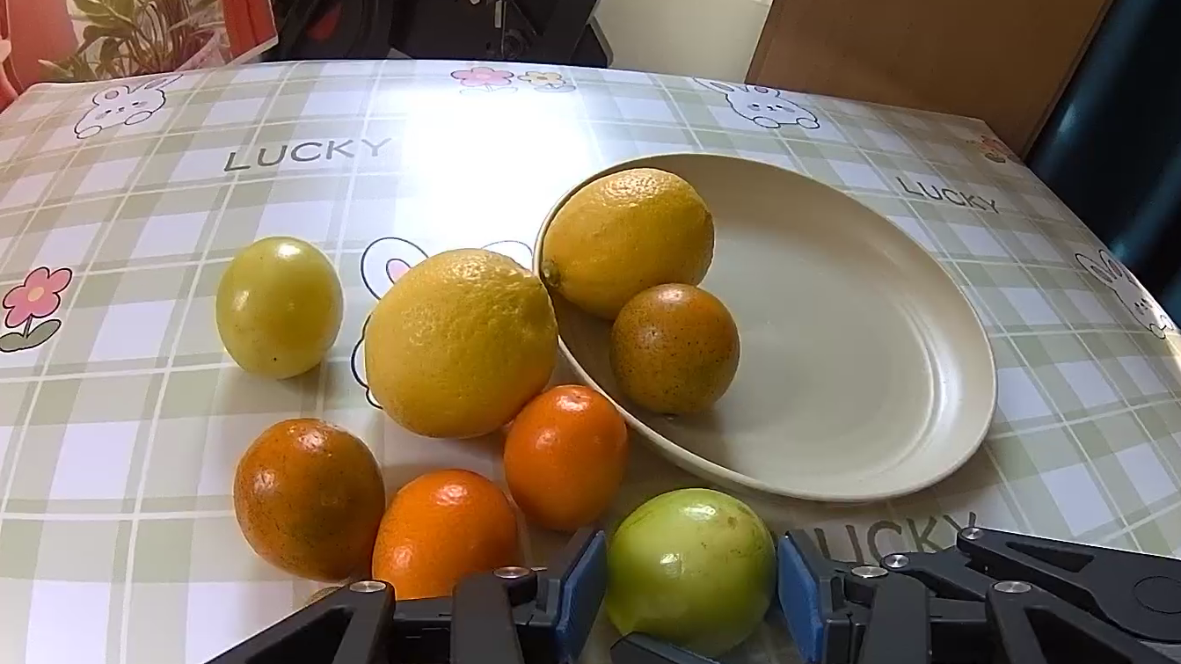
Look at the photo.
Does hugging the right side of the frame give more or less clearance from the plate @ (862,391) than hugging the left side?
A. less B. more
A
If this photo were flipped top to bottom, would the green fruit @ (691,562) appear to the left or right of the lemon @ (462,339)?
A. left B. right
B
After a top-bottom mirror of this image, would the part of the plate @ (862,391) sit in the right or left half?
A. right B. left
A
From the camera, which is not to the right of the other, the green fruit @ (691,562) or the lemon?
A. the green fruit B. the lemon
B
